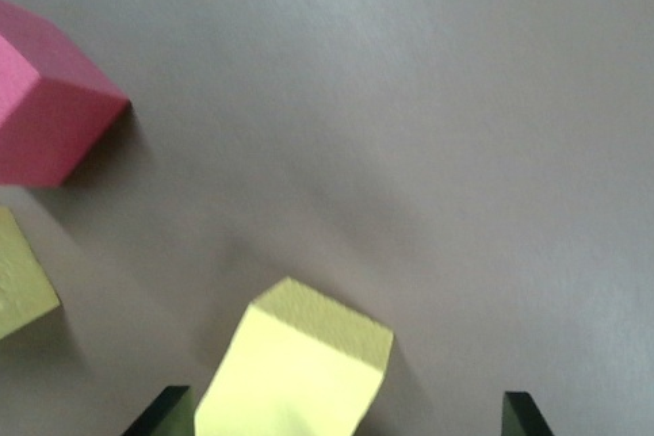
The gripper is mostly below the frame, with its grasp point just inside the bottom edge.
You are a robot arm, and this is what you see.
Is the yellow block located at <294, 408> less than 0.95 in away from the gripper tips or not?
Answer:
no
